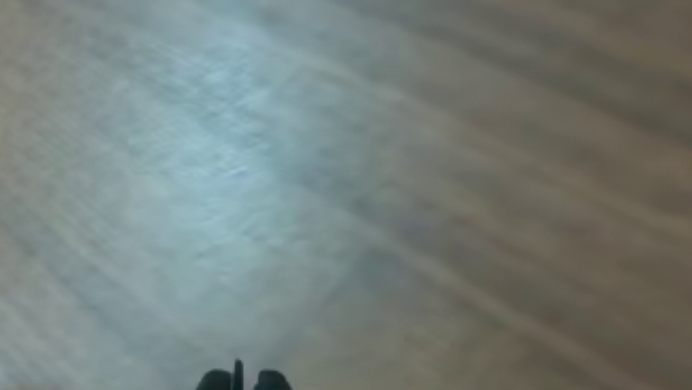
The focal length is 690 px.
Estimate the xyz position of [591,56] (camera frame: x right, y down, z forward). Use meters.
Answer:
(0.051, -0.030, 0.152)

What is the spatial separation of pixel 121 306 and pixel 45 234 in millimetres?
30

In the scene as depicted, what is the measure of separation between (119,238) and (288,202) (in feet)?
0.140

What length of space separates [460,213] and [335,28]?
0.054m

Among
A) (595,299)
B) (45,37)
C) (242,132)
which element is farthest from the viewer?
(45,37)

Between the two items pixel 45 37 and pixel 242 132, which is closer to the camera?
pixel 242 132

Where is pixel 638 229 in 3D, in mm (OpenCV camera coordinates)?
(55, 6, 141)

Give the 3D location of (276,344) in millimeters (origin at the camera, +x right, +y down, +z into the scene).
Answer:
(-15, 32, 147)

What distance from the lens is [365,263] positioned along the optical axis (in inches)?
5.85

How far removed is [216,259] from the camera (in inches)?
6.10

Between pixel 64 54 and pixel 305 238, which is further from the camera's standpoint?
pixel 64 54

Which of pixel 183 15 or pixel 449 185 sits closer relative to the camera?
pixel 449 185

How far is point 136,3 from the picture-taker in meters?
0.179

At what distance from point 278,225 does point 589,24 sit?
0.262 feet

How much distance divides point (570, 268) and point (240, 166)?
7.3 cm

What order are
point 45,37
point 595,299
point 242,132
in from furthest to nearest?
point 45,37
point 242,132
point 595,299

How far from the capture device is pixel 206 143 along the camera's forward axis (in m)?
0.163

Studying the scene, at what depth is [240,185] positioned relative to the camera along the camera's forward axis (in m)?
0.159

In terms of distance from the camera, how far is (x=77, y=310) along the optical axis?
6.21 inches

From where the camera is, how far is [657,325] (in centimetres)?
13.6

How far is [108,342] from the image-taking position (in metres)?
0.154

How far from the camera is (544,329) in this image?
139mm

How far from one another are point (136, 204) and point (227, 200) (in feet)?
0.078
